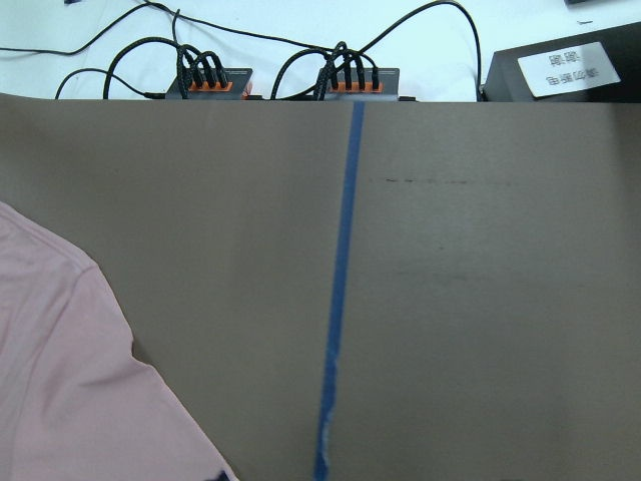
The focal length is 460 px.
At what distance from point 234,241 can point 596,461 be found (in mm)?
297

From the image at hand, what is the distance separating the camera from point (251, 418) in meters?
0.330

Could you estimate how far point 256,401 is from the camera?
0.334 meters

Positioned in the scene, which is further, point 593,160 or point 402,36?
point 402,36

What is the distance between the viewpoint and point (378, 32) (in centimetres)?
57.0

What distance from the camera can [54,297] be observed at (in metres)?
0.383

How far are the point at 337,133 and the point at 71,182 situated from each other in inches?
9.73

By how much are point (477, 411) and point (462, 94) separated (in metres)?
0.350

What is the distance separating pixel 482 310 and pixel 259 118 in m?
0.252

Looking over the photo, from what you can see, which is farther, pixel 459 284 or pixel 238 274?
pixel 238 274

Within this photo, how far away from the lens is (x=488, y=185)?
370 millimetres

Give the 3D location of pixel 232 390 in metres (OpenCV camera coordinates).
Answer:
(-0.065, 0.111, 0.339)

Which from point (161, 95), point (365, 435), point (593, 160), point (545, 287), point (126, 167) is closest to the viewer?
point (365, 435)

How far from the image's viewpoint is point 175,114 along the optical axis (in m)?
0.437

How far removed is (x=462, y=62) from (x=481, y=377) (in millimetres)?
372

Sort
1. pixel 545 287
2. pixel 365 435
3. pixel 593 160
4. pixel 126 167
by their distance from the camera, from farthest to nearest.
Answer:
1. pixel 126 167
2. pixel 593 160
3. pixel 545 287
4. pixel 365 435

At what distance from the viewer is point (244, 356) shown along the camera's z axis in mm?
347

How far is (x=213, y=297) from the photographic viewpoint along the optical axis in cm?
36.7

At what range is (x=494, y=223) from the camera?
0.358m

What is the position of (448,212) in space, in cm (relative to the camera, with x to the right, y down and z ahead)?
(10.0, -2.1, 36.6)

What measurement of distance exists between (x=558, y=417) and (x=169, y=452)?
0.267 meters

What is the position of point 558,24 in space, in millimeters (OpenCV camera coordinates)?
(274, -249, 535)

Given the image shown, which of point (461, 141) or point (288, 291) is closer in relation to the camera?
point (288, 291)
